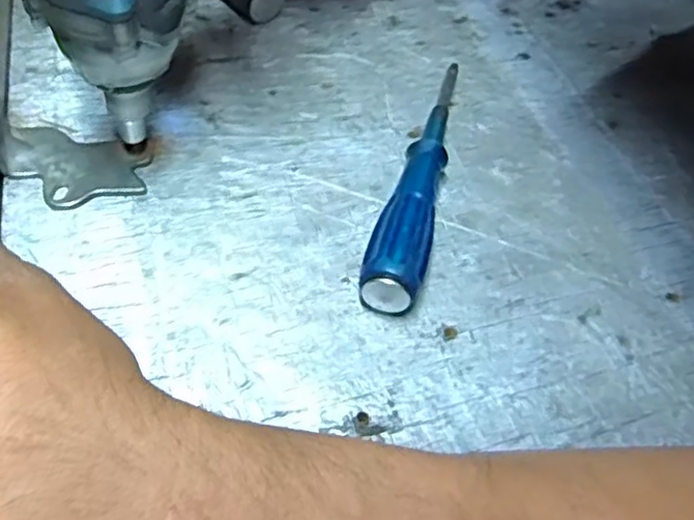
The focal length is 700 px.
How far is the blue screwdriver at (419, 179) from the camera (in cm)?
36.3
